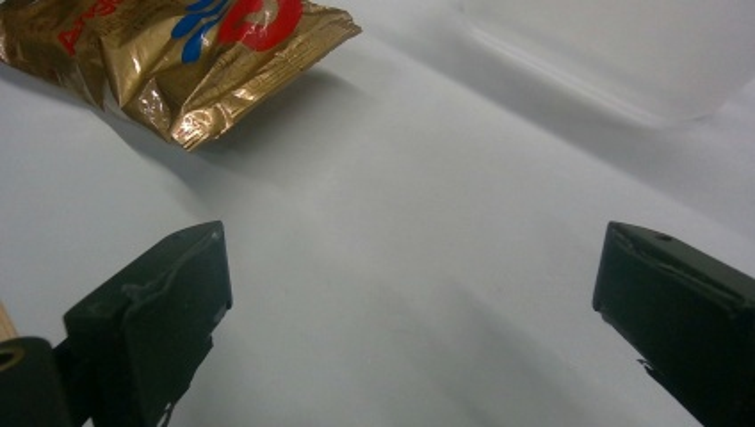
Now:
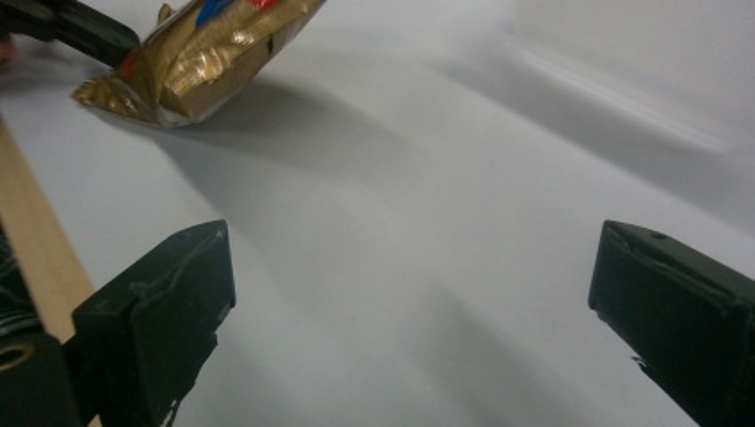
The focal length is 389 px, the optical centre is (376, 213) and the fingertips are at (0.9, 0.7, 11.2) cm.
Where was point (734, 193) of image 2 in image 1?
[674, 167]
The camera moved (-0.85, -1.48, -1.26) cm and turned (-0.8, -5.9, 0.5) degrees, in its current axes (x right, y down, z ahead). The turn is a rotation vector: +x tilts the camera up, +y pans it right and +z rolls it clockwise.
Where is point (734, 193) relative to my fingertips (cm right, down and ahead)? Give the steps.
Match in image 1: (674, 167)
Lens distortion: small
Corrected for the turn = (674, 167) rotated by (0.8, 5.9, -0.5) degrees = (743, 154)
Shift in y = 154 − 193 = -39 px
Pixels from centre = 154 − 213 = -59 px
Depth = (focal length × move down − pixels from centre × move ahead) / shift = (389 × (-1.48) − (-59) × (-1.26)) / (-39) = (-575.72 − 74.34) / (-39) = -650.06 / (-39) = 16.7 cm
Right of the camera = (x − centre x) × depth / focal length = (734 − 376) × 16.7 / 389 = 15.4 cm
Down from the camera = (y − centre y) × depth / focal length = (193 − 213) × 16.7 / 389 = -0.9 cm
From the fingertips = (right, down, depth) − fingertips = (15.4, -0.9, 16.7) − (0.9, 0.7, 11.2) = (14.5, -1.6, 5.5) cm
Between the fingers? no
